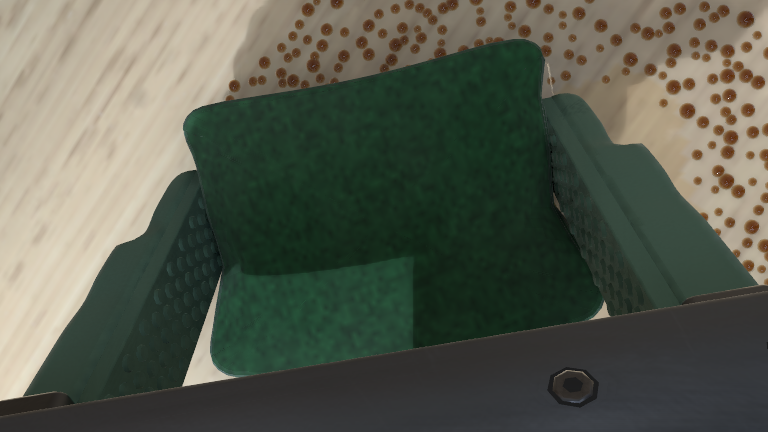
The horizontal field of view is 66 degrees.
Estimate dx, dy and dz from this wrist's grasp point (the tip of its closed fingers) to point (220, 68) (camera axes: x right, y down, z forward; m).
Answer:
(-0.044, -0.029, 0.015)

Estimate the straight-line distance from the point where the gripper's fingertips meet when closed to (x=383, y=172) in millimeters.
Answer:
21

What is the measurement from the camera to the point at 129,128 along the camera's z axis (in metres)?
0.171

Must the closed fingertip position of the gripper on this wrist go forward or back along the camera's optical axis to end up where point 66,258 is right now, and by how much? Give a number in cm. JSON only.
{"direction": "forward", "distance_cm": 2.4}

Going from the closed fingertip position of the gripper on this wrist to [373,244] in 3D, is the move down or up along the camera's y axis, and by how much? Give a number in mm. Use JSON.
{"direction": "down", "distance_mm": 19}

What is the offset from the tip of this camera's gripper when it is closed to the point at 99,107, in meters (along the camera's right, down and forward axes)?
(-0.081, -0.019, 0.020)

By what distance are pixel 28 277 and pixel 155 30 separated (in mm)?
83

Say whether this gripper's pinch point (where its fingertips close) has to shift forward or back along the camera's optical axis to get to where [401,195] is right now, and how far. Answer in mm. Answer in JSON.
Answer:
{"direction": "back", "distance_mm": 21}

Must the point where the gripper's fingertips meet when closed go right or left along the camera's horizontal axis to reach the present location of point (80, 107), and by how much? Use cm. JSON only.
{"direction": "left", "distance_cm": 8.6}

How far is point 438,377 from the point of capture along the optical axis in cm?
6.3

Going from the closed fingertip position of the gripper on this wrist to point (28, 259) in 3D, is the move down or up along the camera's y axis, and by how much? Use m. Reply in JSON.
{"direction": "down", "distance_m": 0.025}

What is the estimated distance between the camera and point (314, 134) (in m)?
0.133

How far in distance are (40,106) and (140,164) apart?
0.035m

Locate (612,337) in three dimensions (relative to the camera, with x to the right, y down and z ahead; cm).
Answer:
(2.4, 1.3, 6.2)

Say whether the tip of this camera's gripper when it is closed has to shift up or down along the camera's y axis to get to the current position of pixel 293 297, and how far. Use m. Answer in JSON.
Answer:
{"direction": "down", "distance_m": 0.031}

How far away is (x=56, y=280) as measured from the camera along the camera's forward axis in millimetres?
177

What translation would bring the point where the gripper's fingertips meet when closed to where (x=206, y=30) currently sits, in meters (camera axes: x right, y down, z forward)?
(-0.048, -0.040, 0.015)

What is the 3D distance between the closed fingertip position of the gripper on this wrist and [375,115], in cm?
2.3

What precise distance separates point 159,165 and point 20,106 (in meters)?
0.046

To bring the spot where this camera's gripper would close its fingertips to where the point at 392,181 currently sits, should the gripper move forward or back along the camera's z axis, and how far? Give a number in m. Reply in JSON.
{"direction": "back", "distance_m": 0.021}
